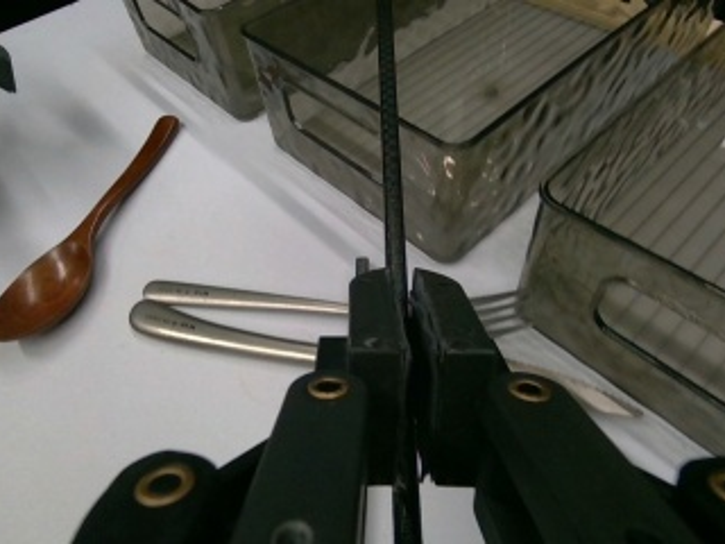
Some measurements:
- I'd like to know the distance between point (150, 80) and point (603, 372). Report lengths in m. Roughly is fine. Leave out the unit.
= 0.37
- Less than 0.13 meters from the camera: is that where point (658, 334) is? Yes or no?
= no
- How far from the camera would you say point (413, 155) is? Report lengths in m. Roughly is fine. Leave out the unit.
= 0.21
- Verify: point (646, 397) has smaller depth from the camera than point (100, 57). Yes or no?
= yes
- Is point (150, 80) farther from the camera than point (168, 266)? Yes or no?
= yes
